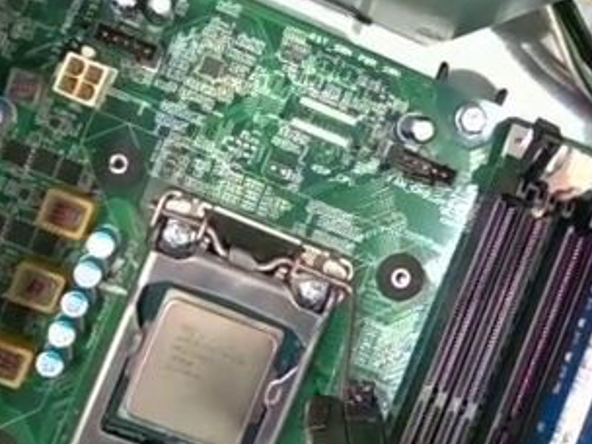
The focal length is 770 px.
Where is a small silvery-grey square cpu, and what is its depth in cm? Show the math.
Pixel: (201, 378)
Edge pixels: (177, 436), (226, 308)
Size in pixels = √((226 - 177)² + (436 - 308)²) = 137 px
True size ≈ 3.3 cm
Depth = focal length · true size / size in pixels = 770 · 3.3 / 137 = 18.5 cm
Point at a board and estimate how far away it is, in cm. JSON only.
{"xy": [244, 106], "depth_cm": 19.1}
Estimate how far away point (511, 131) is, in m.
0.198
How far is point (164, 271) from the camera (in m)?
0.183
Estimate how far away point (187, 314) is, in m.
0.182
